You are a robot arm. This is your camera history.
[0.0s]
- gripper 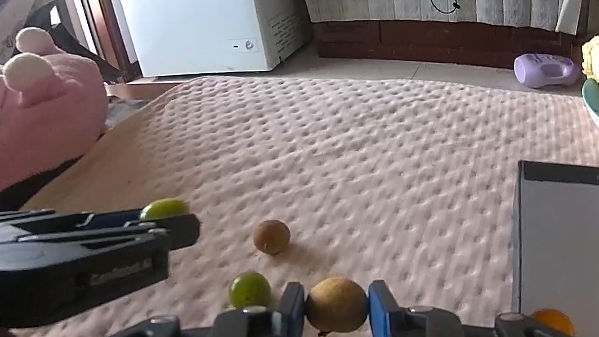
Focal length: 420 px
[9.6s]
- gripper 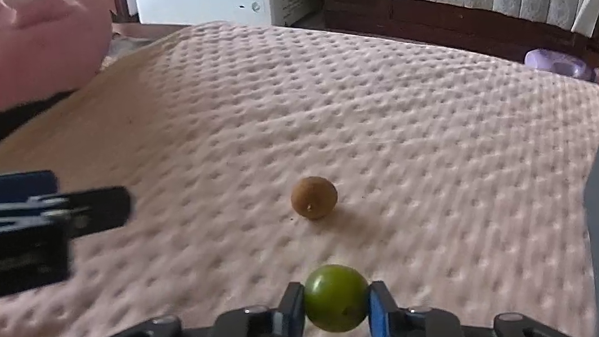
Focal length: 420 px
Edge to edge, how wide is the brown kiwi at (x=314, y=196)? A gripper closing on the brown kiwi at (x=314, y=196) needs an opening of about 0.026 m.
